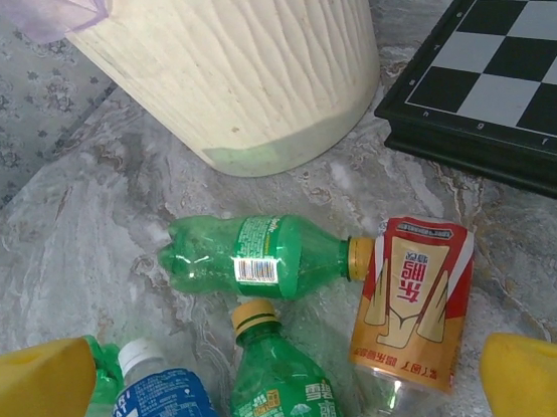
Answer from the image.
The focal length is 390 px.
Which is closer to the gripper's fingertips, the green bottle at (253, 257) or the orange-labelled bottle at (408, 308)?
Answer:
the orange-labelled bottle
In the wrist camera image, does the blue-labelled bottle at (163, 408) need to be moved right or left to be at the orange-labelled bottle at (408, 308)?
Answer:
right
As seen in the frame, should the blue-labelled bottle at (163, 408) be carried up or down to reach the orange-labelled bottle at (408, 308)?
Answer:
up
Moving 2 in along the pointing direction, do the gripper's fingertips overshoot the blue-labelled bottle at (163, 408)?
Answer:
no
